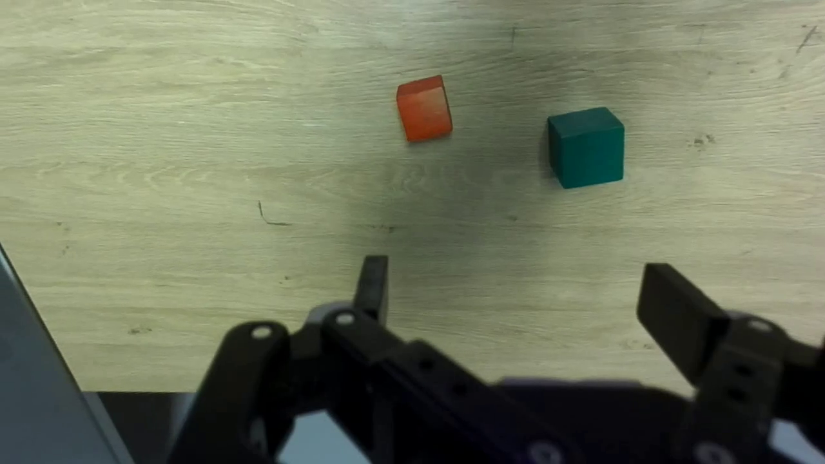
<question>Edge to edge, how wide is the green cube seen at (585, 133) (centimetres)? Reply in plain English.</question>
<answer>To grasp the green cube seen at (585, 133), the gripper must open about 5.9 cm.</answer>
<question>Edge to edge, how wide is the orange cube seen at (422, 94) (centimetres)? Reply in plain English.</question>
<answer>To grasp the orange cube seen at (422, 94), the gripper must open about 4.0 cm.</answer>
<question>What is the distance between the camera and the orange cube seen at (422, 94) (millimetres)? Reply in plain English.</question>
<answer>The estimated depth of the orange cube seen at (422, 94) from the camera is 388 mm.</answer>
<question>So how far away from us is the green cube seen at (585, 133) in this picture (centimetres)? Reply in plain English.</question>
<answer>Relative to the camera, the green cube seen at (585, 133) sits at a depth of 37.4 cm.</answer>
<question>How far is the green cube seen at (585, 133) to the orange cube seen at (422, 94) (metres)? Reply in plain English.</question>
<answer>The 3D distance between the green cube seen at (585, 133) and the orange cube seen at (422, 94) comes to 0.134 m.</answer>
